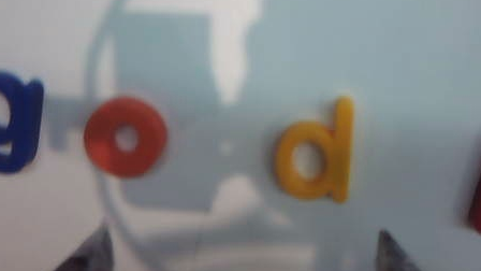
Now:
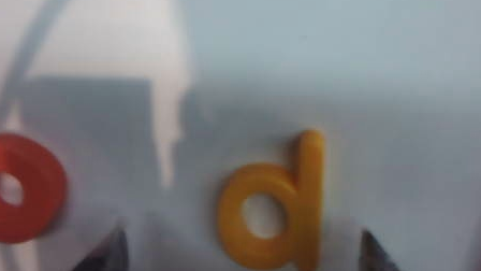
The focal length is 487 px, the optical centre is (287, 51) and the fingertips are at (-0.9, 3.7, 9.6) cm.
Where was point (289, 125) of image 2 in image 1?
[328, 90]
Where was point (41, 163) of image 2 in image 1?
[151, 118]
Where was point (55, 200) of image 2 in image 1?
[160, 145]
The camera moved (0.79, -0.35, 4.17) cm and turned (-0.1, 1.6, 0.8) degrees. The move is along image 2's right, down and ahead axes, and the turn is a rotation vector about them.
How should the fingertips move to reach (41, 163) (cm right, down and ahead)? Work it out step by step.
In image 1: (151, 118)
Lens distortion: small
Without the rotation = (151, 118) rotated by (0.1, -1.6, -0.8) degrees = (137, 120)
Parallax in x = 137 - 41 = 96 px
Pixels from centre = 137 - 287 = -150 px
Depth = (focal length * move right - pixels from centre * move ahead) / parallax = (487 * 0.79 - (-150) * 4.17) / 96 = (384.73 - (-625.5)) / 96 = 1010.23 / 96 = 10.5 cm
Right of the camera = (x - centre x) * depth / focal length = (41 - 287) * 10.5 / 487 = -5.3 cm
Down from the camera = (y - centre y) * depth / focal length = (163 - 51) * 10.5 / 487 = 2.4 cm
Offset = (right, down, depth) - fingertips = (-5.3, 2.4, 10.5) - (-0.9, 3.7, 9.6) = (-4.4, -1.3, 0.9) cm
Between the fingers? maybe
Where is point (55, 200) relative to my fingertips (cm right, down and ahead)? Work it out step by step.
In image 1: (160, 145)
Lens distortion: small
Without the rotation = (160, 145) rotated by (0.1, -1.6, -0.8) degrees = (147, 147)
Parallax in x = 147 - 55 = 92 px
Pixels from centre = 147 - 287 = -140 px
Depth = (focal length * move right - pixels from centre * move ahead) / parallax = (487 * 0.79 - (-140) * 4.17) / 92 = (384.73 - (-583.8)) / 92 = 968.53 / 92 = 10.5 cm
Right of the camera = (x - centre x) * depth / focal length = (55 - 287) * 10.5 / 487 = -5.0 cm
Down from the camera = (y - centre y) * depth / focal length = (200 - 51) * 10.5 / 487 = 3.2 cm
Offset = (right, down, depth) - fingertips = (-5.0, 3.2, 10.5) - (-0.9, 3.7, 9.6) = (-4.1, -0.5, 0.9) cm
Between the fingers? maybe
